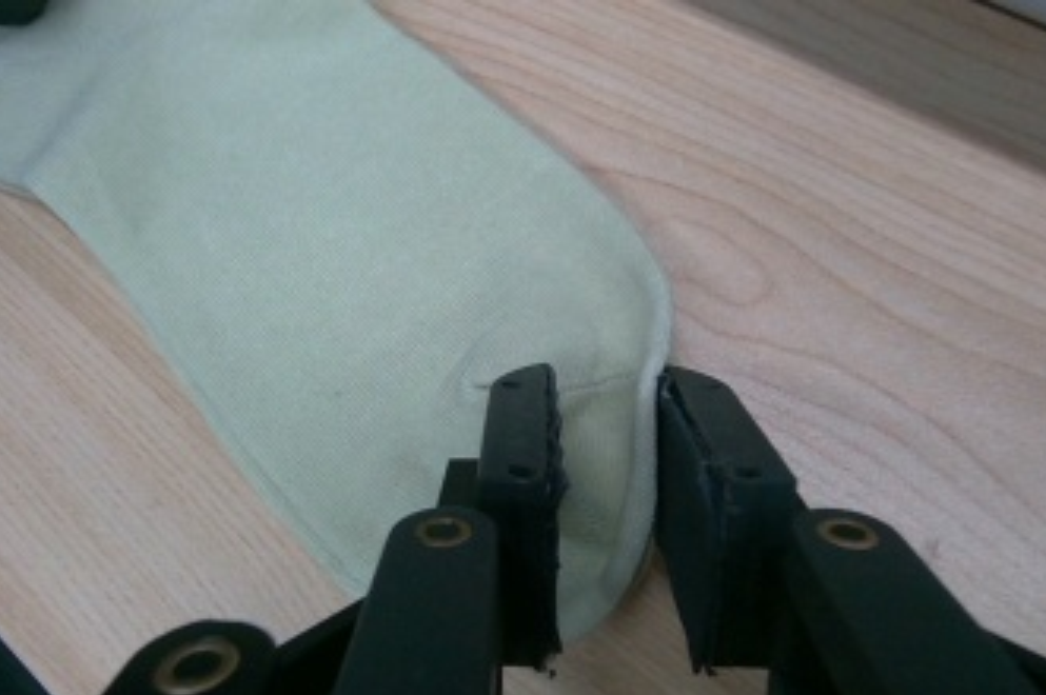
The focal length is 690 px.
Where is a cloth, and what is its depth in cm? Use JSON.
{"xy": [361, 251], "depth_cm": 11.9}
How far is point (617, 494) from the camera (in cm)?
9.4
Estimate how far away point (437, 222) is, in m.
0.116
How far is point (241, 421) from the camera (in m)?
0.116
